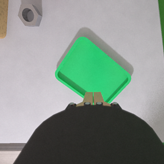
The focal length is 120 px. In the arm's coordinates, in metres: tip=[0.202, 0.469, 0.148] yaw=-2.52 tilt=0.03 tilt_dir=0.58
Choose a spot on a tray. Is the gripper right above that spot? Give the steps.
Tray: at (92, 71)
Spot straight below the gripper: (94, 73)
Offset right in the picture: about -0.006 m
Offset up in the picture: about 0.004 m
Picture right, in the arm's axes = (cos(yaw), sin(yaw)) = (cos(-2.52), sin(-2.52)) = (-0.813, -0.582)
Picture up, in the arm's axes = (-sin(yaw), cos(yaw)) = (0.582, -0.813)
Move = offset right * picture right + offset up * picture up = -0.006 * (-0.813, -0.582) + 0.004 * (0.582, -0.813) = (0.007, 0.000) m
Target = tip + move = (0.202, 0.469) + (0.007, 0.000) = (0.209, 0.469) m
Length of the move = sqrt(0.007^2 + 0.000^2) = 0.007 m
Lined up (within 0.02 m)? 0.007 < 0.02, so yes
